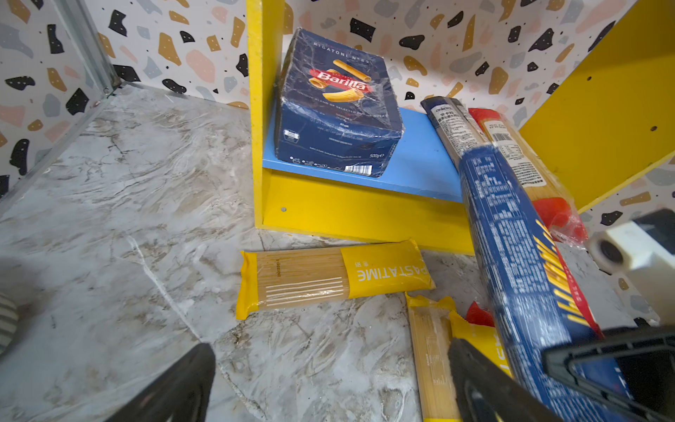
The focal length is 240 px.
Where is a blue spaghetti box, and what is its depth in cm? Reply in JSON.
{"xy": [338, 125], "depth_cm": 25.0}
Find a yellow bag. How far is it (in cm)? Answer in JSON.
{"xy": [301, 277], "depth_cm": 34.1}
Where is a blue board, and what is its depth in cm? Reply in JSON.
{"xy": [420, 172], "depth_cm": 35.2}
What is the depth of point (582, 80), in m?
0.392
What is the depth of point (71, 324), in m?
0.273
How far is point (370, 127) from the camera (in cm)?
25.6
